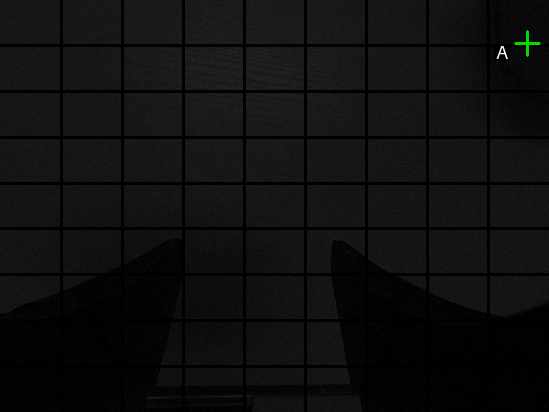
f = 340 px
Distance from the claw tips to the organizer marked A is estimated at 9.1 inches.
